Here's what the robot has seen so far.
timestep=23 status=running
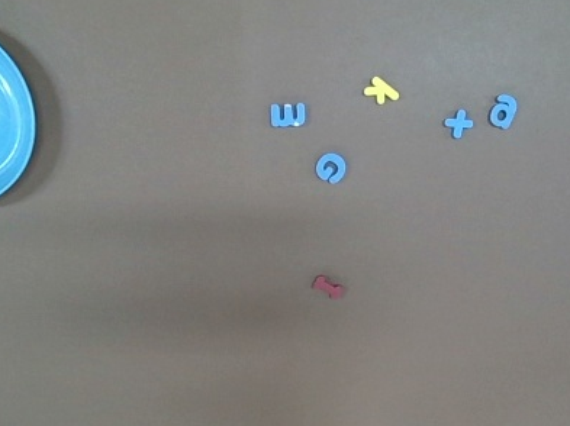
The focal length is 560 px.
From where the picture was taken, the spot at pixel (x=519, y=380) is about 64 cm away.
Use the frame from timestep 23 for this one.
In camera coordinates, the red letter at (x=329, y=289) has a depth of 64 cm.
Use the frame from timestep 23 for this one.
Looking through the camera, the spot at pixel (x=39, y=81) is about 65 cm away.
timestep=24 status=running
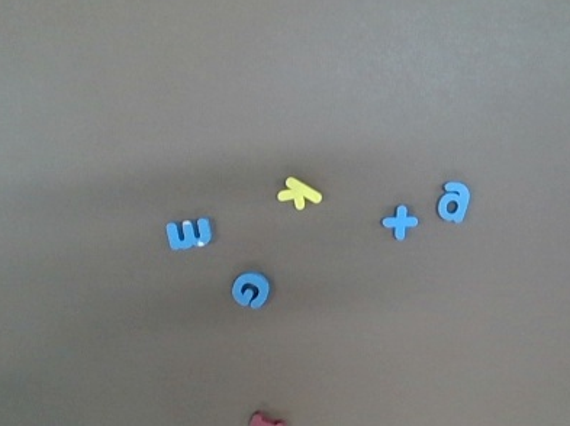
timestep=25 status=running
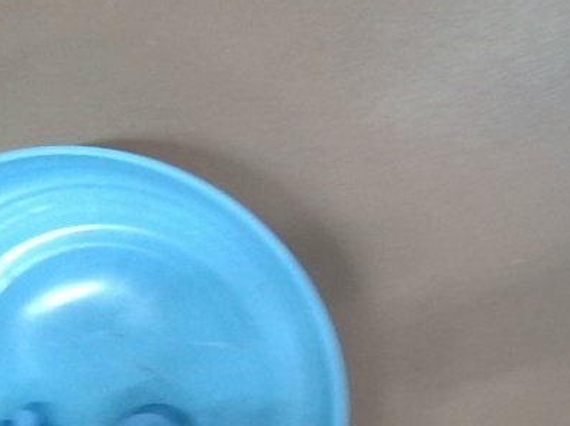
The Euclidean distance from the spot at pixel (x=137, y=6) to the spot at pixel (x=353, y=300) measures 14 cm.
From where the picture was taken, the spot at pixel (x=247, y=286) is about 22 cm away.
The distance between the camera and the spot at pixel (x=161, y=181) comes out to 21 cm.
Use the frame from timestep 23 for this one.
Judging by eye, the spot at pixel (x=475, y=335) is 64 cm from the camera.
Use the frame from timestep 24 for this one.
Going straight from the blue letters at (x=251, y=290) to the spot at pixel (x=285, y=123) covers 15 cm.
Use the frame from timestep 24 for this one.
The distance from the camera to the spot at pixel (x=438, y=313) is 49 cm.
